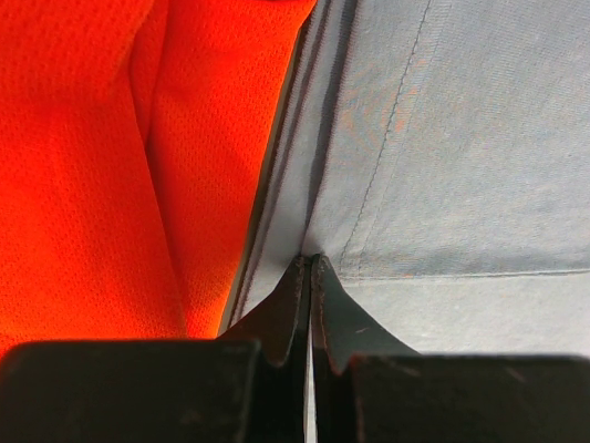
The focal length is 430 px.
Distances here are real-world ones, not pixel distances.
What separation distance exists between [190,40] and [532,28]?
0.09 meters

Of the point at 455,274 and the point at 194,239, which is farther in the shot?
the point at 455,274

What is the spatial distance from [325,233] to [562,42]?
86mm

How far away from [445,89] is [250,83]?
54 mm

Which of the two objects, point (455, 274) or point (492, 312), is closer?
point (455, 274)

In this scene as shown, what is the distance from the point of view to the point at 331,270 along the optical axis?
127 millimetres

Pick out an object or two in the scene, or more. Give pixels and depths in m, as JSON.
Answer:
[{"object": "cloth", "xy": [503, 109], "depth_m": 0.121}]

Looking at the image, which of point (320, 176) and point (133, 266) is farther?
point (320, 176)

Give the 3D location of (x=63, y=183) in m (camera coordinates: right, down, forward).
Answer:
(-0.046, -0.008, 0.086)

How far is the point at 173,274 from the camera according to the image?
11.4 centimetres

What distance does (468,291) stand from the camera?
17.6cm

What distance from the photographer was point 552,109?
0.12m

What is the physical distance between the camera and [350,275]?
15.8 centimetres

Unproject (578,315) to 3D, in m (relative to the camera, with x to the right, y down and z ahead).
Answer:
(0.134, 0.044, 0.200)

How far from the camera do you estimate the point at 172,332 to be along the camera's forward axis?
12.2 cm

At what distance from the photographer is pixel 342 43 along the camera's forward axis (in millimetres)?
102

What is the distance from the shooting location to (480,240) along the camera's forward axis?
156mm

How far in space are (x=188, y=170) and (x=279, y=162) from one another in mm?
29
